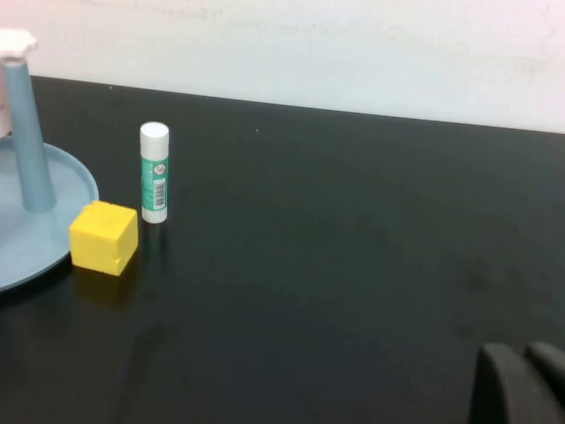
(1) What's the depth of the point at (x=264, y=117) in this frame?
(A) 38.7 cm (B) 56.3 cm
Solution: (B)
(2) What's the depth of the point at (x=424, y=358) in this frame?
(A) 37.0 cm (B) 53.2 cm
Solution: (A)
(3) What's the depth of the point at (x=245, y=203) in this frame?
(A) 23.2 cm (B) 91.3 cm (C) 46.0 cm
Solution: (C)
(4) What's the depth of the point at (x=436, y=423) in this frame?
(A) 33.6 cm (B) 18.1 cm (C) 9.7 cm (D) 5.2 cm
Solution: (A)
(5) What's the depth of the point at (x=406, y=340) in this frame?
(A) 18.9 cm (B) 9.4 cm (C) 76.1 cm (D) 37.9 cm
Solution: (D)
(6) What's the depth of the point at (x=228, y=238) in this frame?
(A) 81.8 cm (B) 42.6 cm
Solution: (B)
